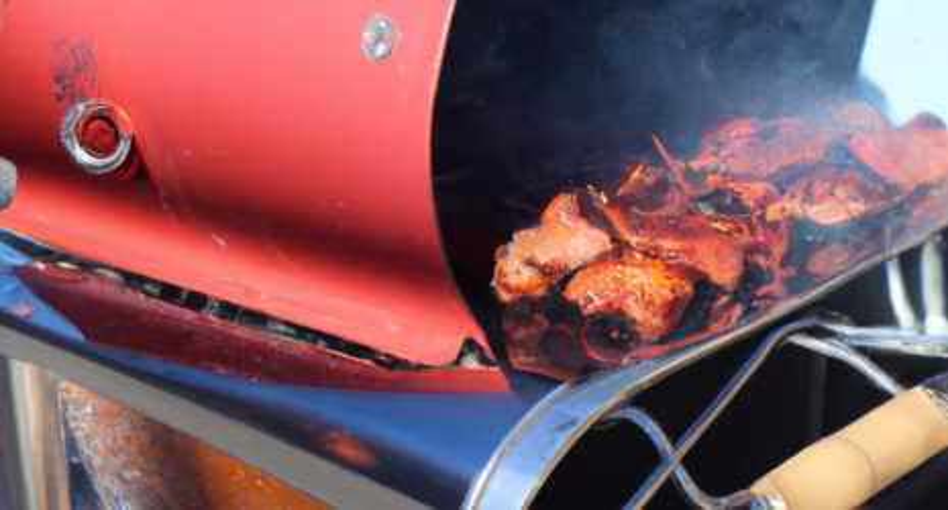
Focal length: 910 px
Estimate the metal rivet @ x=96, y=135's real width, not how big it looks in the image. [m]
0.045

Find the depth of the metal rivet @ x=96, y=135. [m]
0.553

